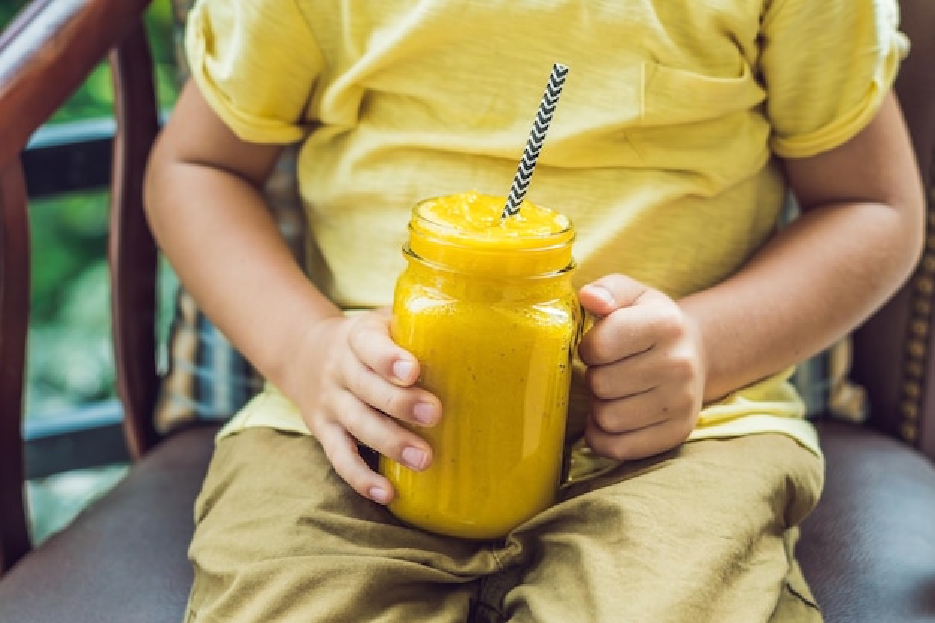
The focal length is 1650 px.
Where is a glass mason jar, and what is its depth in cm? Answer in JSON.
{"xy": [487, 360], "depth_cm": 64.3}
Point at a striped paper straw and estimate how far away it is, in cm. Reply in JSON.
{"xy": [535, 141], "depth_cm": 64.0}
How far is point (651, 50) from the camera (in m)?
0.763
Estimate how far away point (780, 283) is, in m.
0.775
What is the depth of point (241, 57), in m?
0.784
